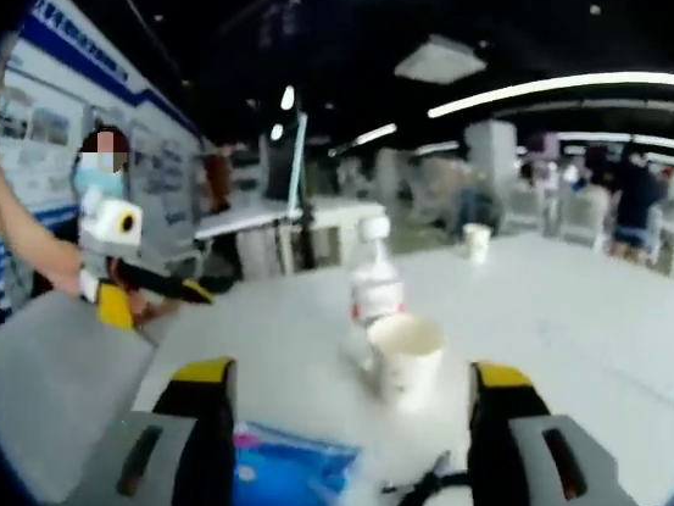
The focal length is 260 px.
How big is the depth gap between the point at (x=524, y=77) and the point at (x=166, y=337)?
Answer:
194.6 cm
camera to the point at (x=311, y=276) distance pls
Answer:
62.3 cm
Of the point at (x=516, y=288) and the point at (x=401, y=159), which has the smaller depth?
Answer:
the point at (x=516, y=288)
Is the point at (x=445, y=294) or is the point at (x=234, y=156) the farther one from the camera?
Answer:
the point at (x=234, y=156)
